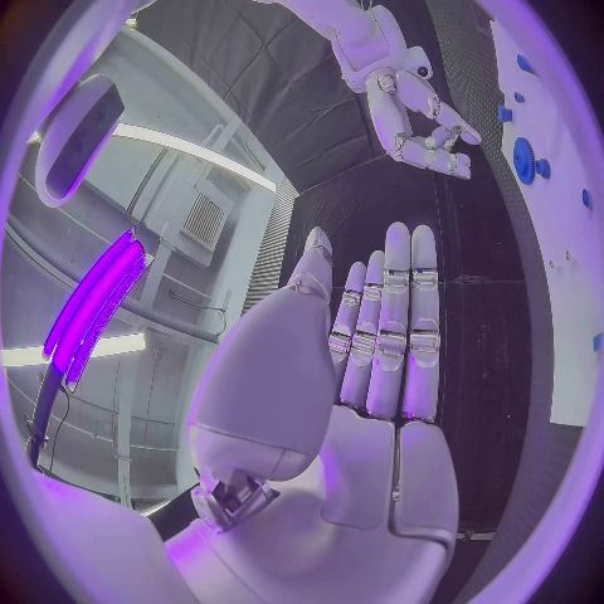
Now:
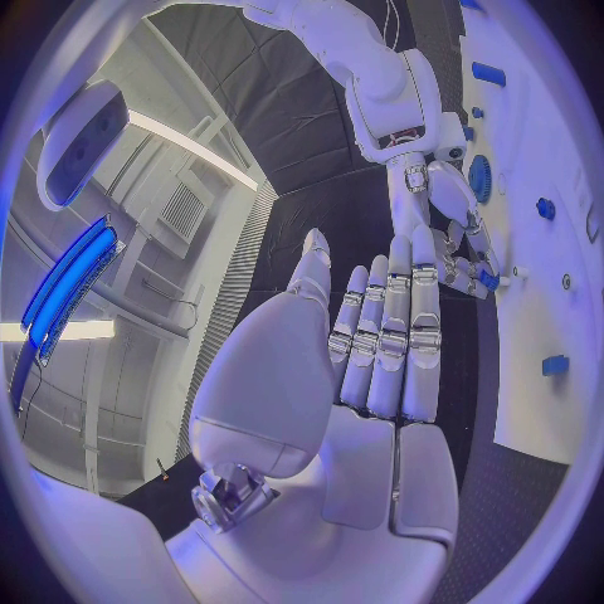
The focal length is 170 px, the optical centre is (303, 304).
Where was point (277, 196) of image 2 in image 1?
[297, 194]
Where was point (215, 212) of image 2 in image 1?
[236, 217]
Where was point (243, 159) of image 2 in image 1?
[258, 162]
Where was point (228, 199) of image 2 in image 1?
[247, 203]
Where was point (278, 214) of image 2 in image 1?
[301, 211]
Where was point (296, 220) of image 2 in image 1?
[321, 215]
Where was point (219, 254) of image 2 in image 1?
[244, 258]
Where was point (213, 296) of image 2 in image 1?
[240, 300]
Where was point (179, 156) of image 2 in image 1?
[195, 168]
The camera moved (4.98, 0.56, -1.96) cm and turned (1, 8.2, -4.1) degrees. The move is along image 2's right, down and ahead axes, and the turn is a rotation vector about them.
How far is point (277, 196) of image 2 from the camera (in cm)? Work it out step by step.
Same point in image 1: (297, 194)
Lens distortion: too large to triangulate
Depth ≈ 147.2 cm
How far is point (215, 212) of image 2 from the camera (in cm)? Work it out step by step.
Same point in image 1: (236, 217)
Lens distortion: too large to triangulate
Depth ≈ 212.8 cm
